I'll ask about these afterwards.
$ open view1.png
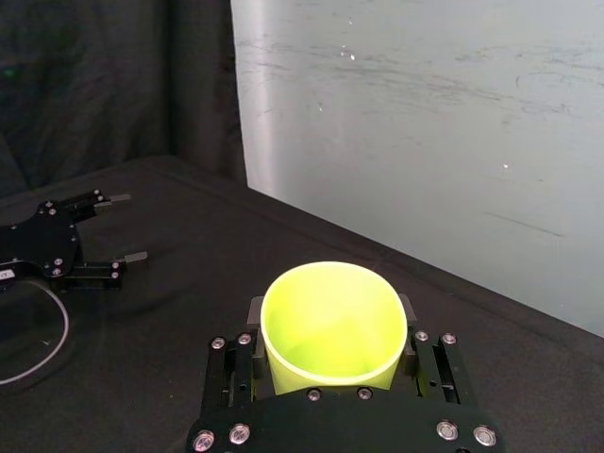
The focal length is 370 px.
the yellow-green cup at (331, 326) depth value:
18.8 cm
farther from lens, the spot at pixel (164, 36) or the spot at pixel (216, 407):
the spot at pixel (164, 36)
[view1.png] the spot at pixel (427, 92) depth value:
63.8 cm
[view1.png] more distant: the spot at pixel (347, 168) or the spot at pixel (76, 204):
the spot at pixel (347, 168)
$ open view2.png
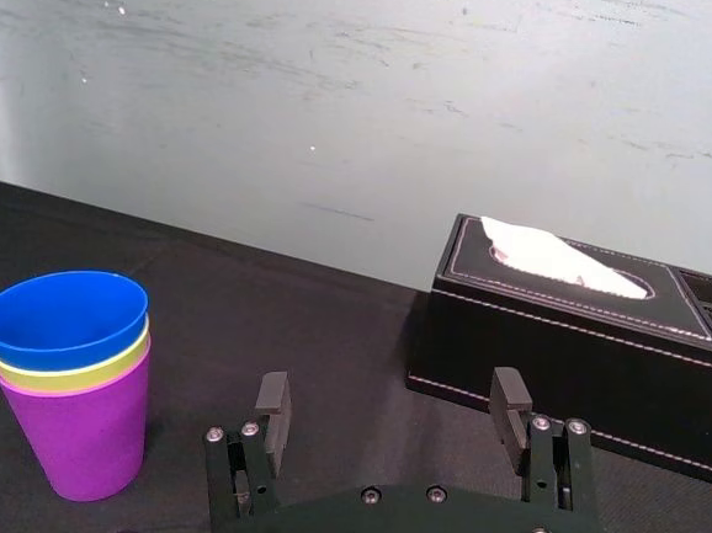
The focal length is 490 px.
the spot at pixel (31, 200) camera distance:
53.5 cm
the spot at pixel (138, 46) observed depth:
74.4 cm
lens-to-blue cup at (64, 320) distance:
23.6 cm
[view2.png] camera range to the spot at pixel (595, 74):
58.4 cm
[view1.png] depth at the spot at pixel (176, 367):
33.2 cm
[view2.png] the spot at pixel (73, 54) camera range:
78.3 cm
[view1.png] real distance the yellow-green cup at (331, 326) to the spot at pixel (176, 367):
20.7 cm
